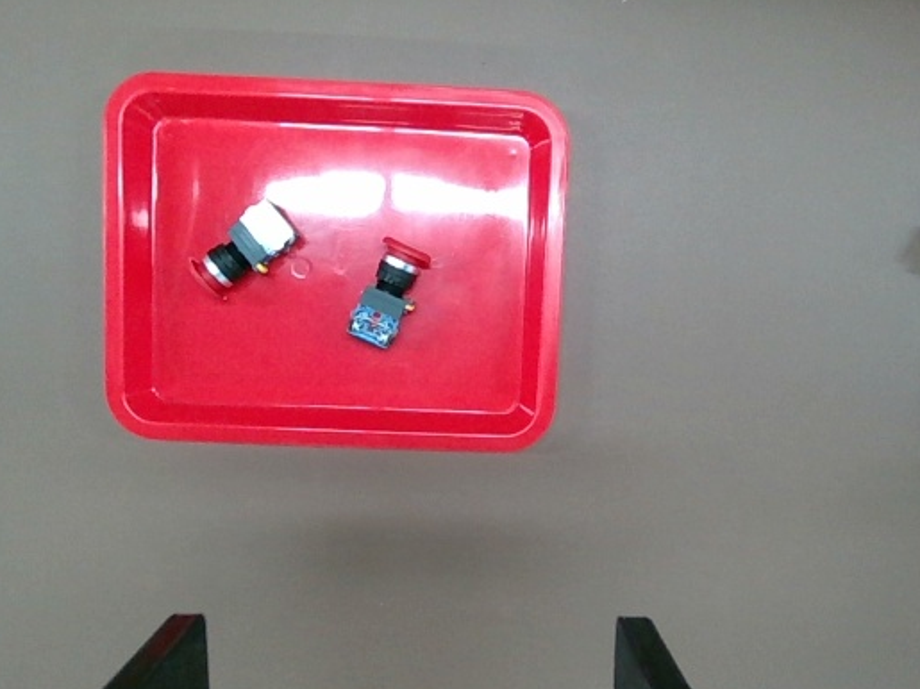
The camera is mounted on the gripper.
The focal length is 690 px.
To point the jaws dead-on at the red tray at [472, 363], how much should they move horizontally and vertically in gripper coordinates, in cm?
right 2.1cm, up 3.4cm
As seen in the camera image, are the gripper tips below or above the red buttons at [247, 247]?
below
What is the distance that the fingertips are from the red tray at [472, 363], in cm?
38.6cm
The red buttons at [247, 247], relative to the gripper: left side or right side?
left
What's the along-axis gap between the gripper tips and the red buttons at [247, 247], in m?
0.346m
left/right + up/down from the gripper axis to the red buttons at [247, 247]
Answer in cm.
left 14.2cm, up 12.1cm
